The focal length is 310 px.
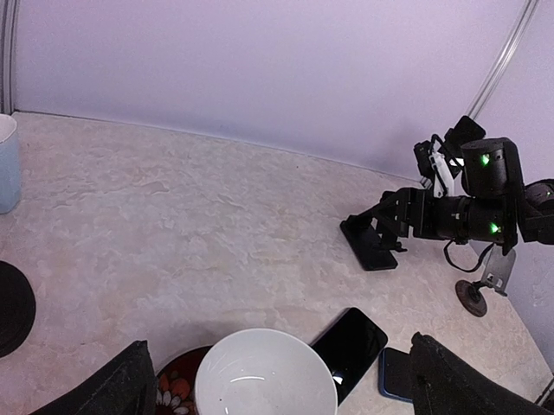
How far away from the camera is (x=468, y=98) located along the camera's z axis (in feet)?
2.520

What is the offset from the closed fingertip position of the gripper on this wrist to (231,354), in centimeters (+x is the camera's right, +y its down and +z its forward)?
(-4.0, 7.2, 13.9)

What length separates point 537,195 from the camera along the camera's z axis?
27.3 cm

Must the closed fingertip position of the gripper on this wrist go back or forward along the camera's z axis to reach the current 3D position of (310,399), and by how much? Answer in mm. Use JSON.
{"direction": "forward", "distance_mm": 138}

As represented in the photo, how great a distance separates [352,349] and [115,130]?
0.542 m

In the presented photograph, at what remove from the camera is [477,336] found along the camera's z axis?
0.444 metres

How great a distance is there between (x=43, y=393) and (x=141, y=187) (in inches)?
12.60

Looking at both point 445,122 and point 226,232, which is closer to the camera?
point 226,232

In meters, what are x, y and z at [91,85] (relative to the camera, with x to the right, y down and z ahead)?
(-0.370, -0.244, 0.495)

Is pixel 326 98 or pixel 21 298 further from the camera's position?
pixel 326 98

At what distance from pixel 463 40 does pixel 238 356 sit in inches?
34.56

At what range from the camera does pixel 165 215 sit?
407 mm

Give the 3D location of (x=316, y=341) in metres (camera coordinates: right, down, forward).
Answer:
(0.045, 0.157, 0.334)

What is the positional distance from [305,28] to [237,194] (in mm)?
364

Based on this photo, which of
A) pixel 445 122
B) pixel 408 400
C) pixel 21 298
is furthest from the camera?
pixel 445 122

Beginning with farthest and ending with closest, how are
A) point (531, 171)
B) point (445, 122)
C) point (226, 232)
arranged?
point (445, 122), point (531, 171), point (226, 232)

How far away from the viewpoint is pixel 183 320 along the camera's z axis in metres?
0.301

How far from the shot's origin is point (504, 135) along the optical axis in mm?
707

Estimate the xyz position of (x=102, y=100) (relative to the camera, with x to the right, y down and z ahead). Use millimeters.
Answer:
(-356, -218, 525)

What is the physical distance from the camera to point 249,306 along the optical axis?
1.143 ft

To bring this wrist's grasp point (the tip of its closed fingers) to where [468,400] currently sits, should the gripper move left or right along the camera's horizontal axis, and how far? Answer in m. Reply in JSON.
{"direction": "right", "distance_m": 0.047}

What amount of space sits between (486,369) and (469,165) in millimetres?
361

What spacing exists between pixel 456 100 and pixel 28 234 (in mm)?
1022

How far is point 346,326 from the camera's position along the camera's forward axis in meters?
0.363

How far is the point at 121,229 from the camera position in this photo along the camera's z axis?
0.357 metres

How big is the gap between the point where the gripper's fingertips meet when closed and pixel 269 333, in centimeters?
16.5
